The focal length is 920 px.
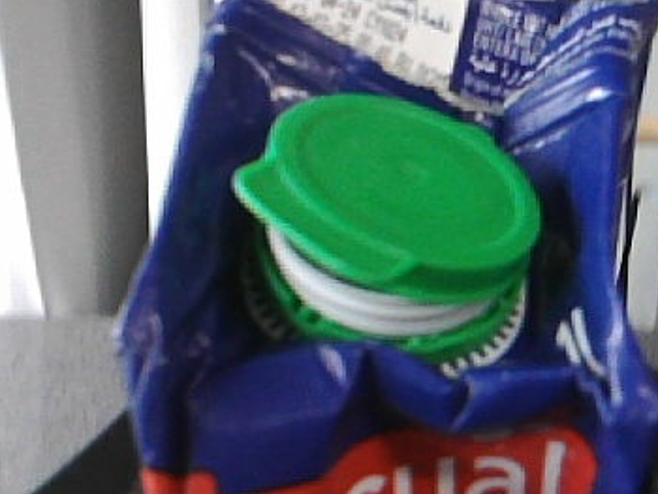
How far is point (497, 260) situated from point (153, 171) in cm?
53.0

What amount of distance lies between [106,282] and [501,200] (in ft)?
1.877

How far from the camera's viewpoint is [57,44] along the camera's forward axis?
0.569 m

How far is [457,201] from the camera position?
87 mm

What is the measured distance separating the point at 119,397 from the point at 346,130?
0.469 metres

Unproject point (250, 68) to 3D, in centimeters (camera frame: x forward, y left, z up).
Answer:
(9.8, 0.8, 1.9)

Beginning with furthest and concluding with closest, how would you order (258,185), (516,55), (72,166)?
(72,166) > (516,55) > (258,185)

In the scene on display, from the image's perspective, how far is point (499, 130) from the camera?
0.343ft

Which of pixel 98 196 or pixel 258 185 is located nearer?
pixel 258 185

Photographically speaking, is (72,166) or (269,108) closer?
(269,108)

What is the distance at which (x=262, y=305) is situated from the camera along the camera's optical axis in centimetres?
8.7

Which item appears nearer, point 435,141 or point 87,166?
point 435,141

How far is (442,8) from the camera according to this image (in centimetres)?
10.3

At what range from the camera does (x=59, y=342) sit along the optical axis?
0.595 metres

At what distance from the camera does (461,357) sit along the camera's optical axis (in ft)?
0.280

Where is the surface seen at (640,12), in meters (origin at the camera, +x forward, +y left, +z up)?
(0.095, -0.033, 0.025)

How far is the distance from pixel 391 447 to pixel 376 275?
1.6 centimetres

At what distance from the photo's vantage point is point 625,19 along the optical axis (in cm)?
9.5

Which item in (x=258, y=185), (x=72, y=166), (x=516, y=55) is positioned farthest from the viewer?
(x=72, y=166)

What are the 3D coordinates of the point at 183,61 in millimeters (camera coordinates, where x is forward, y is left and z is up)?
(557, 87, 112)

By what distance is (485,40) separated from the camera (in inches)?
4.06

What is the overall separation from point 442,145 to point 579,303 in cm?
2.1

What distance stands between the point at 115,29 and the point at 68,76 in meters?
0.042
